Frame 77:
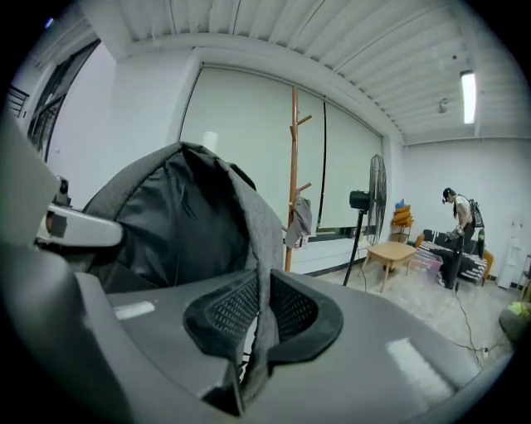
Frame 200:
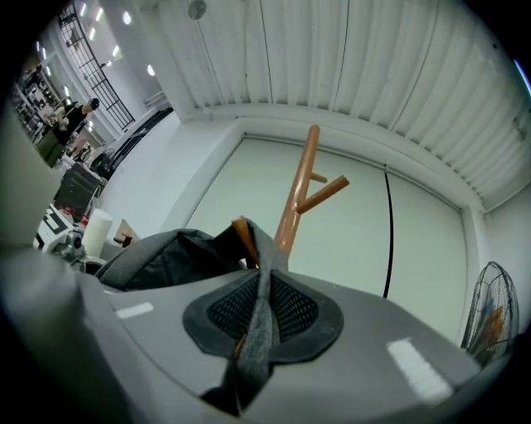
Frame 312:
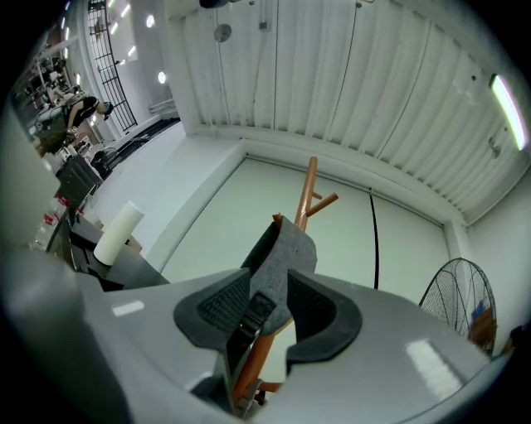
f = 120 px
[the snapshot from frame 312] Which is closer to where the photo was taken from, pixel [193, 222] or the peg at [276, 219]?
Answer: It's the peg at [276, 219].
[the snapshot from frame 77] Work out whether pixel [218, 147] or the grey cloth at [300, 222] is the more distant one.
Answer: It would be pixel [218, 147].
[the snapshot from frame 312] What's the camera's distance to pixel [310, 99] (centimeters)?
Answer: Roughly 111.8 centimeters.
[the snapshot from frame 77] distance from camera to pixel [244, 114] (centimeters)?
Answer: The camera is 117.1 centimeters from pixel [244, 114].
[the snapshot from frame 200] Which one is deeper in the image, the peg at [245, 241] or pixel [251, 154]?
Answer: pixel [251, 154]
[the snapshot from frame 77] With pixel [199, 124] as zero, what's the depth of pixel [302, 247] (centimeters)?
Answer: The gap is 44.3 centimeters.
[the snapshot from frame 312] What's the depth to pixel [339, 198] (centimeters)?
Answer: 127.3 centimeters or so.
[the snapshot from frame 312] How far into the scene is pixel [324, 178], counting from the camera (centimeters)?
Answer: It's about 145.4 centimeters away.
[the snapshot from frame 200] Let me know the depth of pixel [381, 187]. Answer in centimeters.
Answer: About 97.2 centimeters from the camera.
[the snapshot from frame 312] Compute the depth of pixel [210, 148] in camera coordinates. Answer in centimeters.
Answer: That's 152.2 centimeters.
